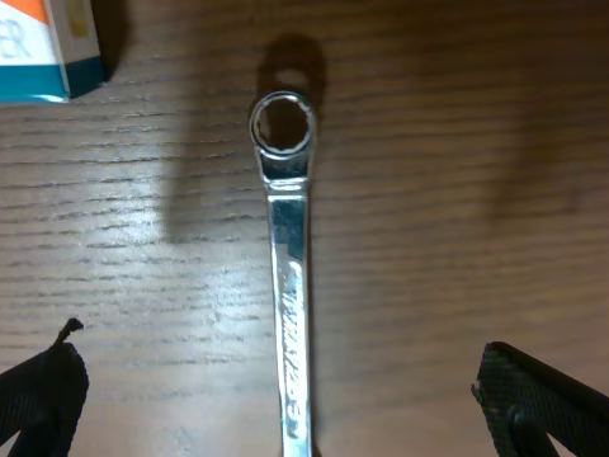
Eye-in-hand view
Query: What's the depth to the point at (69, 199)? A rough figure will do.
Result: It's about 11 centimeters away.
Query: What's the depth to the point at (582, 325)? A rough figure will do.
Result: It's about 14 centimeters away.
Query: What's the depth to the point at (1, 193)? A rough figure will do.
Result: It's about 11 centimeters away.
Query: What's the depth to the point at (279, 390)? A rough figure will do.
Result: It's about 13 centimeters away.
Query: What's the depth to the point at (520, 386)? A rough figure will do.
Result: It's about 8 centimeters away.
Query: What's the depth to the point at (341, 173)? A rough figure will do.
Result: It's about 11 centimeters away.
